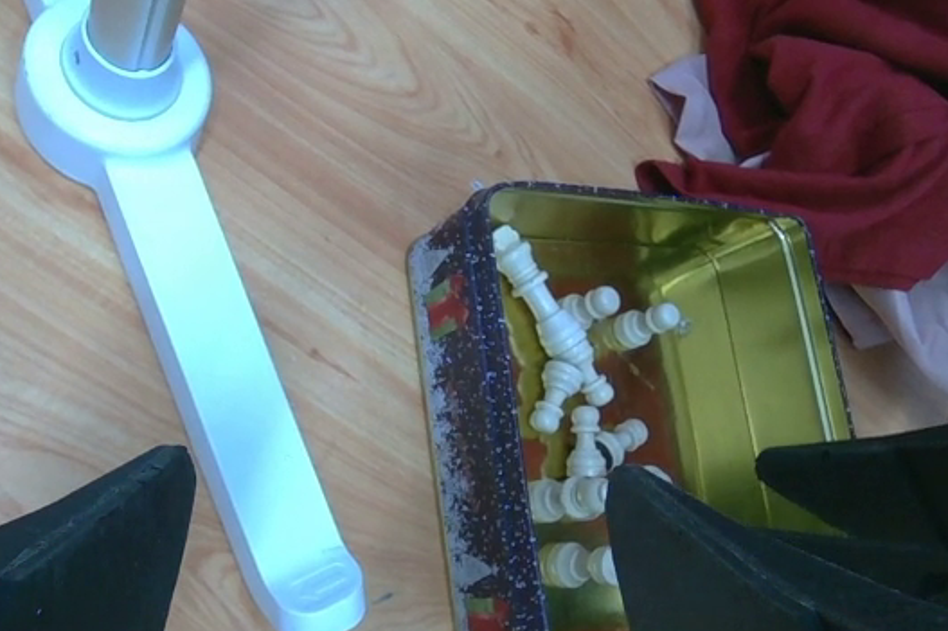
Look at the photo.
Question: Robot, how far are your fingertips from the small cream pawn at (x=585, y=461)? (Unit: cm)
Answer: 16.8 cm in a straight line.

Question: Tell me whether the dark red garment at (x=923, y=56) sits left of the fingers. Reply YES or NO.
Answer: NO.

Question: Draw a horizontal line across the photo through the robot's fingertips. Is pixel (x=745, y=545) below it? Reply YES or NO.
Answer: YES.

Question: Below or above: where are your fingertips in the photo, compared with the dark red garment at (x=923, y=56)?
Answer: The fingertips appear below the dark red garment at (x=923, y=56) in the photo.

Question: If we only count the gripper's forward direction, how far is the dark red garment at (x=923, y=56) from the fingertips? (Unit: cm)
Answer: 24.9 cm or so.

